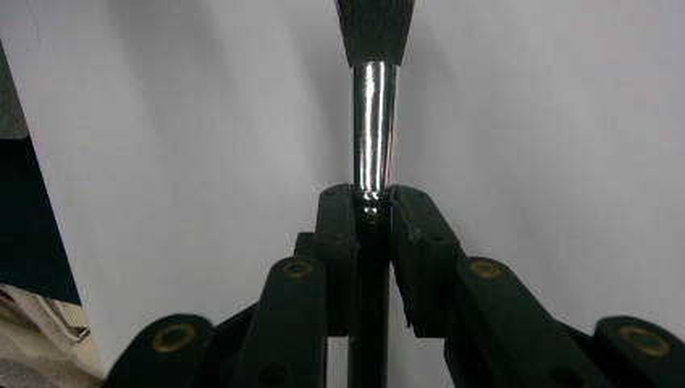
[request] Looking at this photo, would you say the ferrule located at x=375, y=128 is nearer to the camera than the point at x=42, y=309?
A. Yes
B. No
[reply] A. Yes
[request] Work out whether the point at x=230, y=337 or the point at x=357, y=361 is the more distant one.
A. the point at x=357, y=361
B. the point at x=230, y=337
[reply] A. the point at x=357, y=361
[request] Estimate the camera's range to the point at x=133, y=333.
A. 13.8 cm
B. 7.1 cm
C. 3.6 cm
D. 1.9 cm
[reply] A. 13.8 cm
[request] Distance, the point at x=133, y=333 to the ferrule located at x=375, y=128?
A. 5.9 cm
B. 8.7 cm
C. 18.5 cm
D. 12.7 cm
[reply] D. 12.7 cm
[request] What's the distance between the point at x=222, y=31 and the point at x=459, y=102?
A. 10.4 cm
B. 4.8 cm
C. 2.2 cm
D. 22.4 cm
[reply] A. 10.4 cm
[request] For this image, determine the depth of the point at x=459, y=102.
A. 13.6 cm
B. 27.9 cm
C. 6.6 cm
D. 3.2 cm
[reply] A. 13.6 cm
